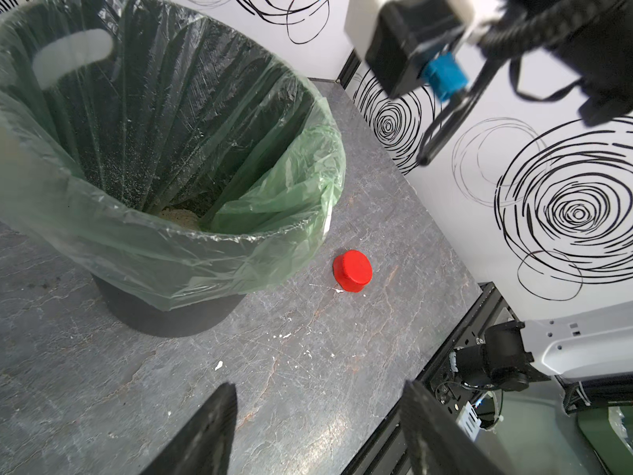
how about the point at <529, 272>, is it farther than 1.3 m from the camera no
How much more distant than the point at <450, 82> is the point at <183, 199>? Something like 0.219 m.
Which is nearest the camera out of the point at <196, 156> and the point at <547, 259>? The point at <196, 156> is nearer the lens.
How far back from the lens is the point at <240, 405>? Depth: 0.320 m.
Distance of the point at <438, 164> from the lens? It's roughly 0.741 m from the lens.
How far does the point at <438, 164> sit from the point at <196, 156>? My estimate is 0.663 m.
